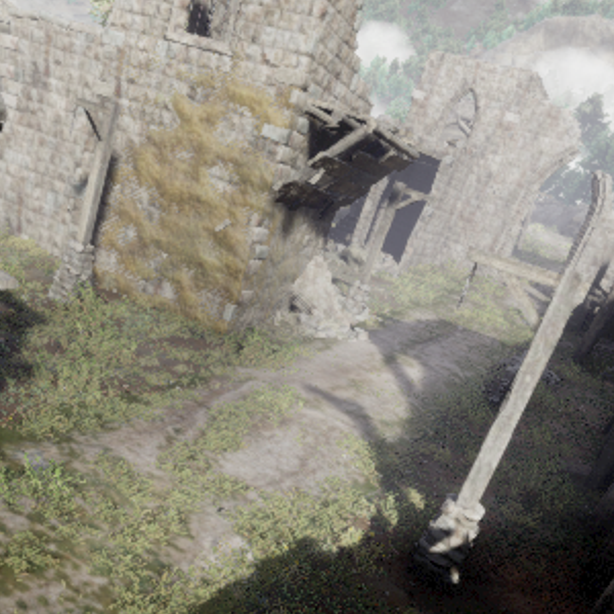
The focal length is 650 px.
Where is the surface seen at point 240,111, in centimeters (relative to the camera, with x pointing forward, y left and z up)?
(1758, 180, 486)

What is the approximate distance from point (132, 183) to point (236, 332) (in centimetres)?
516

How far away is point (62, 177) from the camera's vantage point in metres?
21.2

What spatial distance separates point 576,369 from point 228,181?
14385 millimetres

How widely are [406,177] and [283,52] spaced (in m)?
23.8

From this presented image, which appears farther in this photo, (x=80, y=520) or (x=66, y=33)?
(x=66, y=33)

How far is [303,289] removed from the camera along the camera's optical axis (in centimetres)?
2199

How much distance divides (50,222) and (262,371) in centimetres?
1018

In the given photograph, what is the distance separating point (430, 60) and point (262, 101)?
83.7 feet

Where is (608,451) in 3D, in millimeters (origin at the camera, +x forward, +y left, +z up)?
(15319, -6738, -3350)

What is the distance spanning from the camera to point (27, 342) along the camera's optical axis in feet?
47.2

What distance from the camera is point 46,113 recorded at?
21.3 m

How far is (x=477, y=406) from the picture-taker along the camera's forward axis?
18.9 meters

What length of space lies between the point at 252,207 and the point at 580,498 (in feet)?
33.9

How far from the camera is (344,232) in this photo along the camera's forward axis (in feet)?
141

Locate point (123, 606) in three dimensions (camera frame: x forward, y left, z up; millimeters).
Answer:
(6769, 2055, -3364)

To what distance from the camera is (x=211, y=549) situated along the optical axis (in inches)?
330

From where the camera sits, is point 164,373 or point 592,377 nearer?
point 164,373

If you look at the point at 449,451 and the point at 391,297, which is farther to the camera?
the point at 391,297

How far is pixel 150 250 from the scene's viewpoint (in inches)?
737

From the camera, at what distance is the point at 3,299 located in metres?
16.8

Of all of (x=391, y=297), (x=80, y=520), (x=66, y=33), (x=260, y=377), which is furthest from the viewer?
(x=391, y=297)

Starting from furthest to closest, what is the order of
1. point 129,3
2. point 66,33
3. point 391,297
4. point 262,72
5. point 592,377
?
point 391,297 → point 592,377 → point 66,33 → point 129,3 → point 262,72
